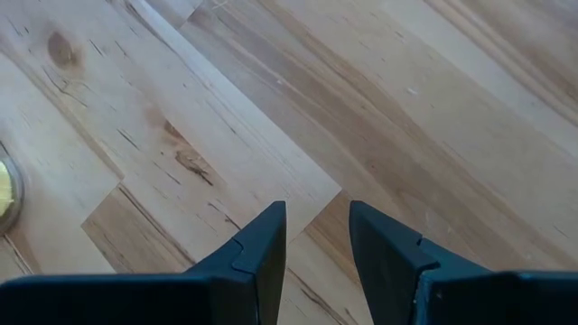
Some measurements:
Query: Determine the left-right offset of the yellow towel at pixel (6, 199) from the fingertips. Answer in cm.
Result: left 20.6
Query: find the forward offset of the yellow towel from the fingertips along the tool axis
Answer in cm. Just the number.
Result: 8.0
